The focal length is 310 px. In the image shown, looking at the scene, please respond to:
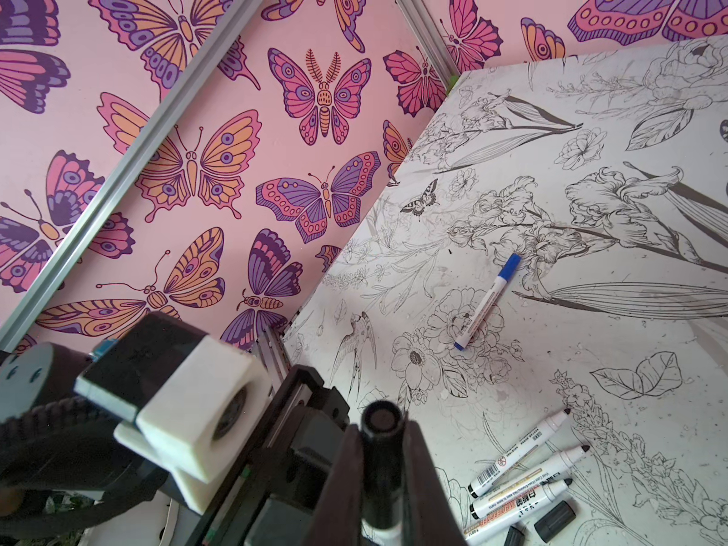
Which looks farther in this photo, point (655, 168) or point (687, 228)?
point (655, 168)

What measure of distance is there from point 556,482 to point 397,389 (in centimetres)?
20.8

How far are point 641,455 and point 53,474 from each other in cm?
38.2

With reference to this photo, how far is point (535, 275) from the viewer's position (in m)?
0.37

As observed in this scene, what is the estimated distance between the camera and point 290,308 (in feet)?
2.55

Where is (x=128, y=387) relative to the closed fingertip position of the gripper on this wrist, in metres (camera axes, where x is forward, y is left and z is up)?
(0.000, 0.073, 0.017)

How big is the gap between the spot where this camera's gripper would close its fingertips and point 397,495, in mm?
14

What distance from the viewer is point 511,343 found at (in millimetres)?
354

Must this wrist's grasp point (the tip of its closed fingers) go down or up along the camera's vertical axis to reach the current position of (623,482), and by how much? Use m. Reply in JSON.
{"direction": "down", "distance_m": 0.113}

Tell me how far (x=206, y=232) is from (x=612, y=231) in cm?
66.4

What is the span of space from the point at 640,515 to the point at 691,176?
0.30 m

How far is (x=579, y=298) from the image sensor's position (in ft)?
1.06

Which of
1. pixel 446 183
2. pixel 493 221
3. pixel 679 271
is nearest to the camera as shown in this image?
pixel 679 271

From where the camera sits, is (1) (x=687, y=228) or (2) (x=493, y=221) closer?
(1) (x=687, y=228)

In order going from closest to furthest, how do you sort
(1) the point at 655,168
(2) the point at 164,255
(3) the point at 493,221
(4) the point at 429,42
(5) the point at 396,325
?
(1) the point at 655,168, (3) the point at 493,221, (5) the point at 396,325, (2) the point at 164,255, (4) the point at 429,42

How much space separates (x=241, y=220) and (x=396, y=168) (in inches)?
15.17

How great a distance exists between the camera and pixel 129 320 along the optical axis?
62.7cm

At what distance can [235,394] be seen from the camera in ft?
0.35

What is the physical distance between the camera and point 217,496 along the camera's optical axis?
0.15 m

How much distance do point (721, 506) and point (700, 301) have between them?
14.7 cm

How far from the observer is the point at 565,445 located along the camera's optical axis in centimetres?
28.3

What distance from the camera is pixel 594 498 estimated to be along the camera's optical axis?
0.835 feet

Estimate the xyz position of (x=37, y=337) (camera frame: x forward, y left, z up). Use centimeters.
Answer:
(57.4, 57.2, -10.6)

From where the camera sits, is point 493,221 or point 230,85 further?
point 230,85

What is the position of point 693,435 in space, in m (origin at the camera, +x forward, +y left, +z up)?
(0.229, -0.258, -0.119)

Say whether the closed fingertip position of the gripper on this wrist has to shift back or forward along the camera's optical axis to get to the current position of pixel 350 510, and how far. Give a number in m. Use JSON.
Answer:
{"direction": "back", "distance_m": 0.031}

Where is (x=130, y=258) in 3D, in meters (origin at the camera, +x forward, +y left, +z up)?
(0.591, 0.428, 0.025)
